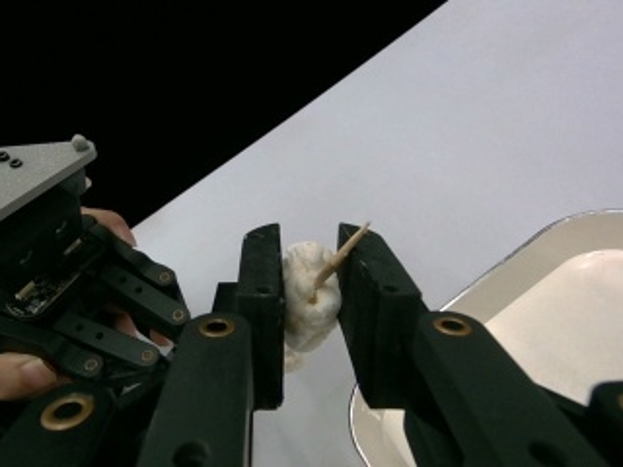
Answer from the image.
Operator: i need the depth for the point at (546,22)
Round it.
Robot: Roughly 0.36 metres.
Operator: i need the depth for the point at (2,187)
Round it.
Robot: Roughly 0.14 metres.
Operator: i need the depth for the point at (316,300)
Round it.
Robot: Roughly 0.09 metres.
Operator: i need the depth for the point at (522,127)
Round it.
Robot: Roughly 0.28 metres.
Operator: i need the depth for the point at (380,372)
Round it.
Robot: Roughly 0.08 metres.
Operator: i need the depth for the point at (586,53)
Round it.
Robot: Roughly 0.30 metres.
